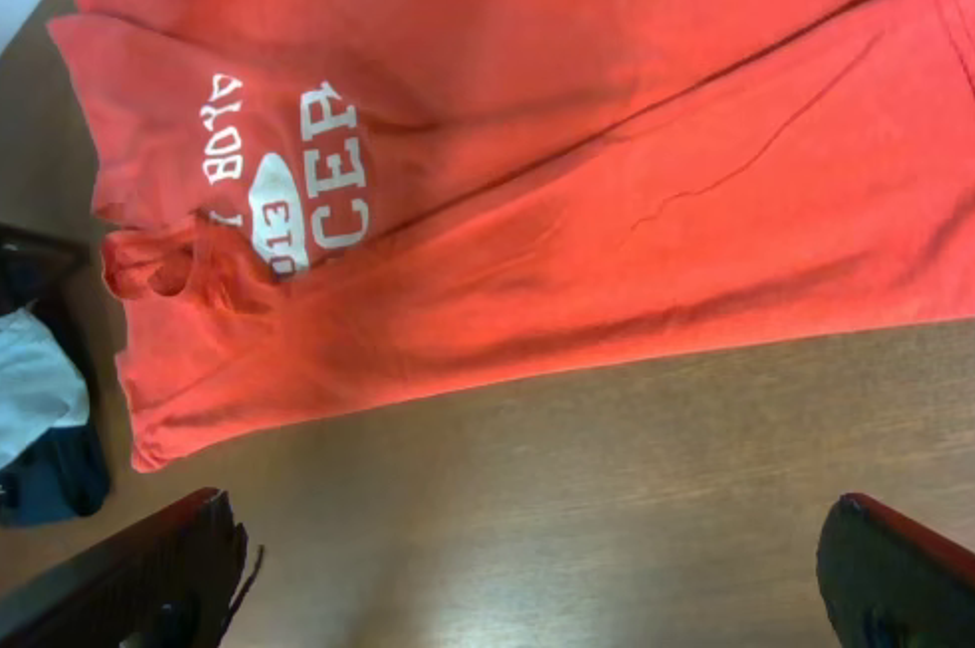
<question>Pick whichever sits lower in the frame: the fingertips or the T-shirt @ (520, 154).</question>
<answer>The fingertips.</answer>
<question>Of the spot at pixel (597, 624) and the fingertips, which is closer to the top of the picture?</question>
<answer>The fingertips.</answer>
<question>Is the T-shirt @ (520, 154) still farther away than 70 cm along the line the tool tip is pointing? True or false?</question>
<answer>False.</answer>
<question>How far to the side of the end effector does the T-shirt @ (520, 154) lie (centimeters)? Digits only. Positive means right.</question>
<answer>-0.7</answer>
